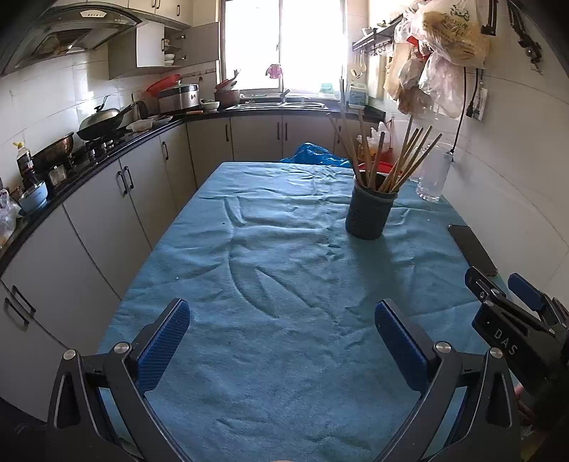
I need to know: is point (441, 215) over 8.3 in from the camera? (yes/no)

Yes

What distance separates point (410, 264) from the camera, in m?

~0.334 m

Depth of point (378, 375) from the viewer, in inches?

~7.7 in

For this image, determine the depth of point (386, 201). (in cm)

~32.5 cm

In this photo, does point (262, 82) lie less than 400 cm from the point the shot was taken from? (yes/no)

Yes

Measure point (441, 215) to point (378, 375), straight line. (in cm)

~46.0 cm

